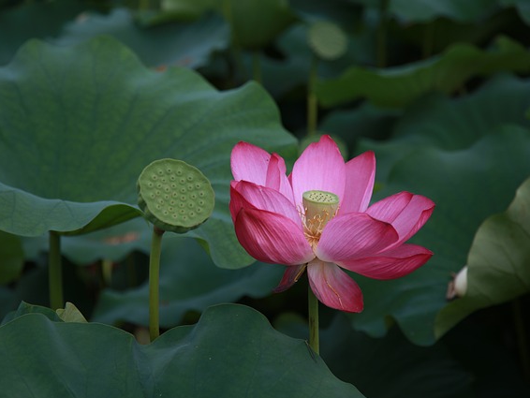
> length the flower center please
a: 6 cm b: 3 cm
a
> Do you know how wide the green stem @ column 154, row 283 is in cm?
1 cm
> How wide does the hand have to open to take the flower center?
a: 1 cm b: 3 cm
b
